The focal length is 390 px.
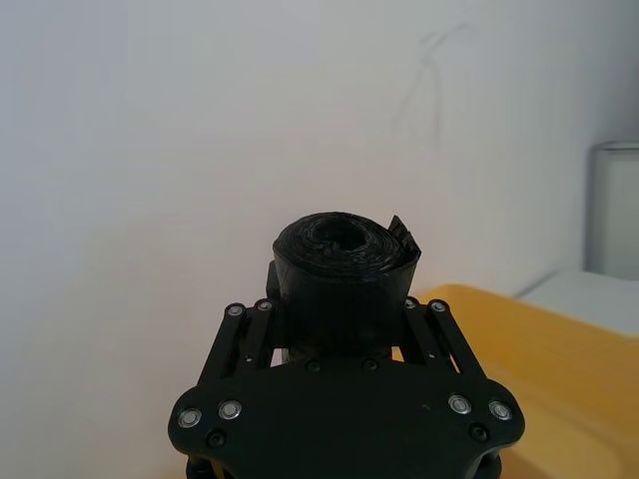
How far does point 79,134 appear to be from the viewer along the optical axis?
11.13 inches

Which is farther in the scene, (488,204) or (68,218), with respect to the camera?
(488,204)

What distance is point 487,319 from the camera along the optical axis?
1.626 feet

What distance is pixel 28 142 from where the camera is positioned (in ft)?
0.88

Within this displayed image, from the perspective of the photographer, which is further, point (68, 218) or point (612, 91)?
point (612, 91)

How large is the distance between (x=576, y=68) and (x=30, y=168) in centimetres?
79.7

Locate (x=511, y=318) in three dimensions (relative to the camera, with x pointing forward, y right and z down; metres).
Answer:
(0.471, 0.233, 0.095)

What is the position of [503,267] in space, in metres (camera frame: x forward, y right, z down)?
(0.671, 0.318, 0.048)

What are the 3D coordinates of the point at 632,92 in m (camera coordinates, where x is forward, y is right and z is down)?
(0.814, 0.657, -0.309)

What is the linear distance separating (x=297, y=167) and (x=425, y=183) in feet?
0.66

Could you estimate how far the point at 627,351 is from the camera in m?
0.37

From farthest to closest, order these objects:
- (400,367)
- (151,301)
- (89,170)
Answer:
(151,301) → (89,170) → (400,367)

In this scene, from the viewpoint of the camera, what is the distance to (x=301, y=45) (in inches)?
14.37

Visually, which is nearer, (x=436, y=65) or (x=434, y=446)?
(x=434, y=446)

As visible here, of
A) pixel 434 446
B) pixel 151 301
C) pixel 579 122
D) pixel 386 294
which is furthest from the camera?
pixel 579 122

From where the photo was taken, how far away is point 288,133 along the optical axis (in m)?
0.38

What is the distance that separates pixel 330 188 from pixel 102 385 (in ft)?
0.94

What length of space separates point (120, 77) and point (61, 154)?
0.07 metres

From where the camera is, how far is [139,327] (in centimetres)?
34.5

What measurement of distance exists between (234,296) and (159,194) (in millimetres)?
128

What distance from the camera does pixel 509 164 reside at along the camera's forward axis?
2.031 ft

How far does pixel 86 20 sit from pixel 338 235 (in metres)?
0.25

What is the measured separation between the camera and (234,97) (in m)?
0.34
